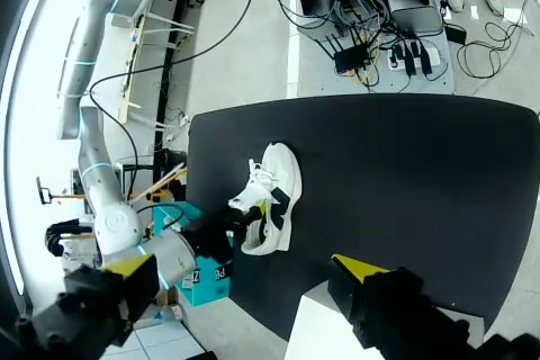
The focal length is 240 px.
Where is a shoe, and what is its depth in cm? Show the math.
Position in the image: (273, 189)
Endpoints: (251, 255), (277, 143)
Size in pixels = √((277 - 251)² + (255 - 143)²) = 115 px
True size ≈ 28.3 cm
Distance = focal length × true size / size in pixels = 240 × 28.3 / 115 = 59.1 cm
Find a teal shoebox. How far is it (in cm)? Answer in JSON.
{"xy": [206, 285], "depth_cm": 75.4}
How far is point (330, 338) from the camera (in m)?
0.335
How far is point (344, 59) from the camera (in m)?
1.060
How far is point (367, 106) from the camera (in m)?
0.431
